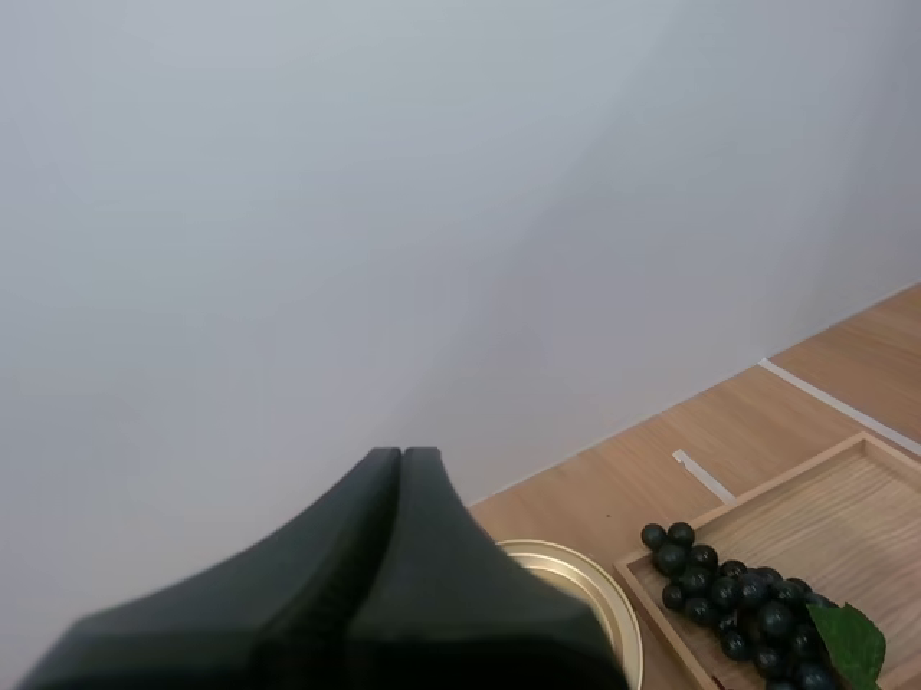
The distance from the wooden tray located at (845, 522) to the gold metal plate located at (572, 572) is 232 mm.
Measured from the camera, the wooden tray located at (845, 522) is 446 mm away.
